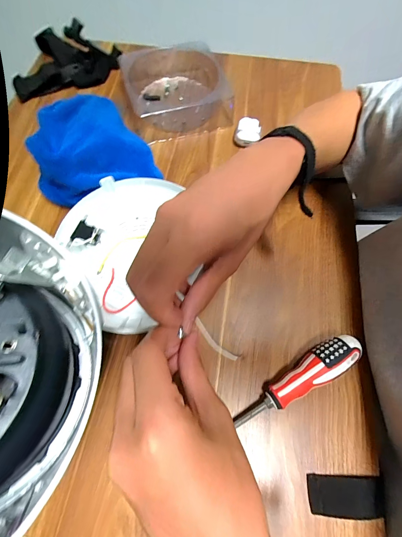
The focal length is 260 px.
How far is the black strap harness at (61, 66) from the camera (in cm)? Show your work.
Opposite edges: (13, 78), (121, 53)
True span ≈ 21.2 cm
Span in pixels = √((121 - 13)² + (78 - 53)²) = 111 px
Distance from the camera = focal length × true span / span in pixels = 260 × 21.2 / 111 = 49.7 cm
